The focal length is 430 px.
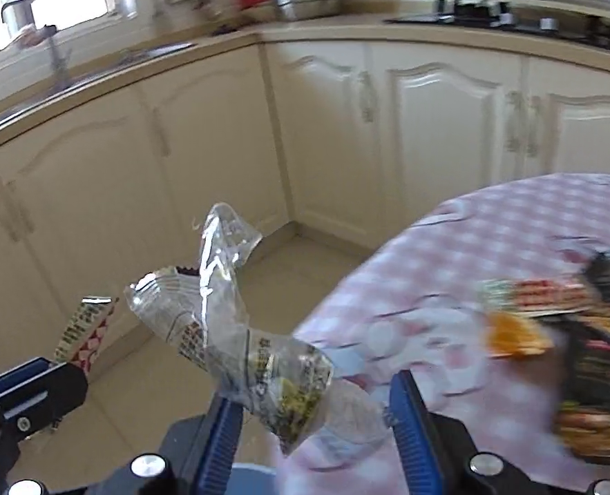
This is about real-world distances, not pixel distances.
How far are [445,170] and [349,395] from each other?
3.288ft

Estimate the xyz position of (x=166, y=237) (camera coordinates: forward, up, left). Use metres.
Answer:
(1.228, 0.032, 0.412)

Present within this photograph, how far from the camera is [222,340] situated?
0.10 m

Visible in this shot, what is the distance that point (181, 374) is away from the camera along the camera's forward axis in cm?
114.9

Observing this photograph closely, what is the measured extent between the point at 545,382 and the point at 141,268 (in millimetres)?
1168

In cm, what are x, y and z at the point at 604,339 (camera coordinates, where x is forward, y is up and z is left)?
(19.2, -4.9, -16.8)

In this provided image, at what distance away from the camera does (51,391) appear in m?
0.14

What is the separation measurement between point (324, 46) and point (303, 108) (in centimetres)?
23.1

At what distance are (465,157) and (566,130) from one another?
10.75 inches

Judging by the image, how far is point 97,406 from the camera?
1.08 metres

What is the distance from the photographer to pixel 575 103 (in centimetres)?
70.2

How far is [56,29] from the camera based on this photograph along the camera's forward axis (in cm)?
109.7

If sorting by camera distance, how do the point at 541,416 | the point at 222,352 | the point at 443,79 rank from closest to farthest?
1. the point at 222,352
2. the point at 541,416
3. the point at 443,79

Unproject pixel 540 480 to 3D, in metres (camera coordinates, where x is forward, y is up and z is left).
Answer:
(0.148, -0.102, -0.106)

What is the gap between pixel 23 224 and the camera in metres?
0.88

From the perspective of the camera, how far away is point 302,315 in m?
1.29

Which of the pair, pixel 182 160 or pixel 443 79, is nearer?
pixel 443 79

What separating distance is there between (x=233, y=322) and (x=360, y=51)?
106.4cm

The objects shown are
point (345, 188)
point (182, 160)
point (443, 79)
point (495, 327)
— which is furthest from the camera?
point (345, 188)

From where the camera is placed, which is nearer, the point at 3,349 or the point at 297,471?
the point at 297,471

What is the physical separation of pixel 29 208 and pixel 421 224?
0.94 meters

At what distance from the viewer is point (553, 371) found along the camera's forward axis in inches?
7.74

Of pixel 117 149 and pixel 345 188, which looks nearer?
pixel 117 149
